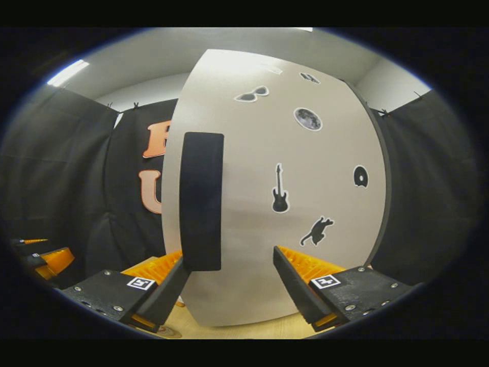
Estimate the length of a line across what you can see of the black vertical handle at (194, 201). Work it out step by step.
True size ≈ 3.0 cm
Edge pixels: (179, 201), (220, 202)
Apparent size = √((220 - 179)² + (202 - 201)²) = 41 px
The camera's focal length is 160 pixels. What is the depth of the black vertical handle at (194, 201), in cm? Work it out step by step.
Distance = focal length × true size / apparent size = 160 × 3.0 / 41 = 11.7 cm
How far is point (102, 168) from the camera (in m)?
0.680
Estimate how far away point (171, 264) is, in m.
0.107
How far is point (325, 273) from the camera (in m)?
0.077
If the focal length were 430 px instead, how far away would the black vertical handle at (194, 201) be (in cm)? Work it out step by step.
Distance = focal length × true size / apparent size = 430 × 3.0 / 41 = 31.5 cm
